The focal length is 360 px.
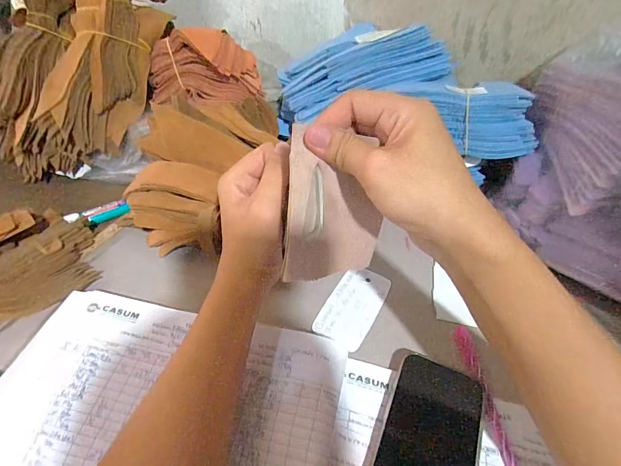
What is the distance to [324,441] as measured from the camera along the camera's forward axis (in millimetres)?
259

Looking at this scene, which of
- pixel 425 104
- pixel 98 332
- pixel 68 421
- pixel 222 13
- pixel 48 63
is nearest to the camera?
pixel 425 104

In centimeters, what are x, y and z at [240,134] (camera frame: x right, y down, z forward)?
(-9.1, -12.7, 45.7)

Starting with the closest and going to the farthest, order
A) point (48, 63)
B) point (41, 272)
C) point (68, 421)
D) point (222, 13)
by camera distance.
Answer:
point (68, 421) → point (41, 272) → point (48, 63) → point (222, 13)

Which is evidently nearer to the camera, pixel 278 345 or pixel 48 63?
pixel 278 345

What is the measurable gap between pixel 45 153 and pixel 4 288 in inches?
9.43

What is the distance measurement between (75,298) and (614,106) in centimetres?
55.2

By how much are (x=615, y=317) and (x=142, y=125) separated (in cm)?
60.5

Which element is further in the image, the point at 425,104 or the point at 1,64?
the point at 1,64

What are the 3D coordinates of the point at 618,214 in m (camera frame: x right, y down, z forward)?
(0.281, -0.017, 0.324)

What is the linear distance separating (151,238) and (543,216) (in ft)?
1.41

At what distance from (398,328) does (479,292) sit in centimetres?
16.0

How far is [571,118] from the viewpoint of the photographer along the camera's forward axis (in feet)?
1.24

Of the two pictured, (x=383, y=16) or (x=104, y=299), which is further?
(x=383, y=16)

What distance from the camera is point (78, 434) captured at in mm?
272

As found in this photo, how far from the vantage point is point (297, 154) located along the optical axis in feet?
0.77

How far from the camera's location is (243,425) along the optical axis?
275mm

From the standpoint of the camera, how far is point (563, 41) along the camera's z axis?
1.441ft

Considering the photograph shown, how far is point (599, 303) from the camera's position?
0.38m

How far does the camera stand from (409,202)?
20.4 cm

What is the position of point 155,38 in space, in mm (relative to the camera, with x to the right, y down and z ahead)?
(-217, -273, 499)

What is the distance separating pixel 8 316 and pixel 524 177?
1.813 feet

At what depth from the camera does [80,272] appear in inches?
14.84
